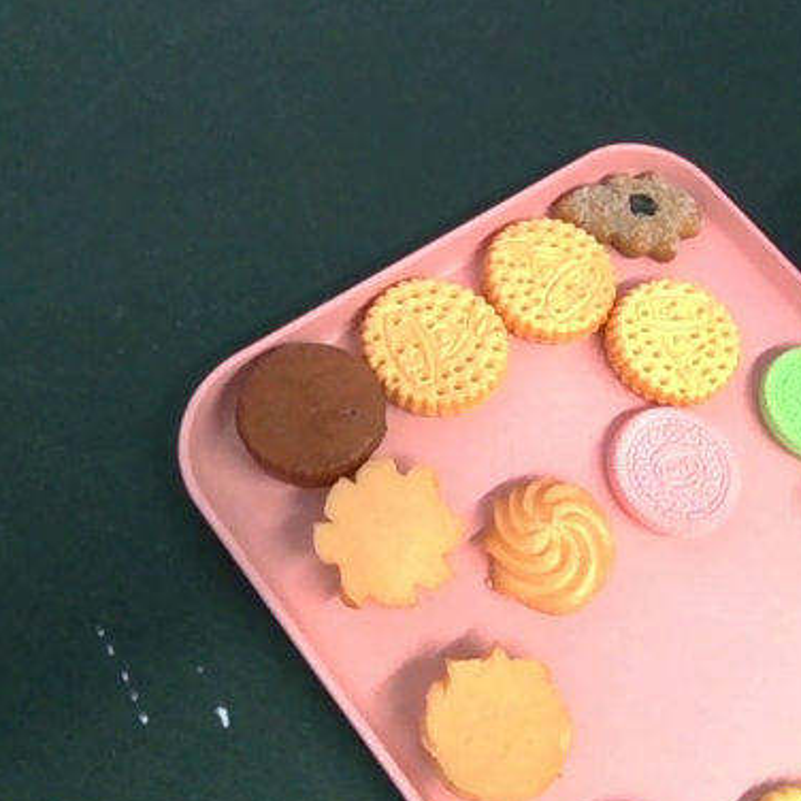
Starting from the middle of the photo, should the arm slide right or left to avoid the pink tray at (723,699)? left
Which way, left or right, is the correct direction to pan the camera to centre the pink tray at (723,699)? right
